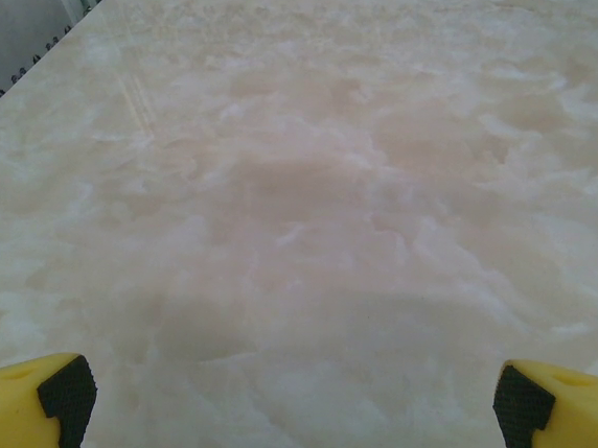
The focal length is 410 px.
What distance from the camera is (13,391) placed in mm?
69

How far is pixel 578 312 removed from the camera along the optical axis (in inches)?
6.32

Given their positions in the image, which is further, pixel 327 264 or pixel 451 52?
pixel 451 52

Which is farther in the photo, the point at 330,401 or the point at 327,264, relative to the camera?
the point at 327,264

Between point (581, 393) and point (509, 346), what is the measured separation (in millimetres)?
84

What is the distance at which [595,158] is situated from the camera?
0.697 ft

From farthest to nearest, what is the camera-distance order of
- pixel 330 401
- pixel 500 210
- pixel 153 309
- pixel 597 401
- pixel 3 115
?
pixel 3 115, pixel 500 210, pixel 153 309, pixel 330 401, pixel 597 401

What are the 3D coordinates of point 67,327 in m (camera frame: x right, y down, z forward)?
(-0.097, 0.043, 0.168)

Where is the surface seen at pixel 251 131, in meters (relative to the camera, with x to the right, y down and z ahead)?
(-0.028, -0.055, 0.242)

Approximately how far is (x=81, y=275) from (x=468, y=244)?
17.5 centimetres

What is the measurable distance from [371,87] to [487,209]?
0.113 meters

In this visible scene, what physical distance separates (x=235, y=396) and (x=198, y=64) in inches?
9.28

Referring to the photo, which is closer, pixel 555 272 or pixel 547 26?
pixel 555 272

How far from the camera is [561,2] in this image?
0.318 meters

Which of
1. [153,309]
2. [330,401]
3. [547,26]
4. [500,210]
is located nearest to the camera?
[330,401]

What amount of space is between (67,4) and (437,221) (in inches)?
17.01

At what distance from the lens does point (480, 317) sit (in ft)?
0.529

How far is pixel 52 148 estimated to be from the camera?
0.243 metres

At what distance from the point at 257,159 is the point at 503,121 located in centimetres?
14.1

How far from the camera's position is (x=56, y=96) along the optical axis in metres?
0.279

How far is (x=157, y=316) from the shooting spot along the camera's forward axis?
0.169m

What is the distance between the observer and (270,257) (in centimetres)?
18.5

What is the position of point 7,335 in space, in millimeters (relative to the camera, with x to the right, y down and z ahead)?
(-122, 47, 167)
